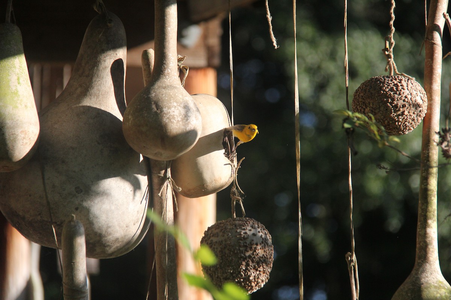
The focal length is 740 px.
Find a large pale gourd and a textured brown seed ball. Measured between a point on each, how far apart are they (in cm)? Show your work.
Large pale gourd: pixel (205, 153), depth ≈ 212.1 cm
Textured brown seed ball: pixel (239, 252), depth ≈ 195.8 cm
Gap in the image plane ≈ 28.0 cm
Depth gap = 212.1 - 195.8 = 16.3 cm
Distance = √(gap in the image plane² + depth gap²) = √(28.0² + 16.3²) = 32.4 cm
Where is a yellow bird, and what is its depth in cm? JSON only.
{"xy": [243, 132], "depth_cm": 208.5}
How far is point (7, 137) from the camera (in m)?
1.89
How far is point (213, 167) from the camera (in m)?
2.13
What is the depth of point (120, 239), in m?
2.10
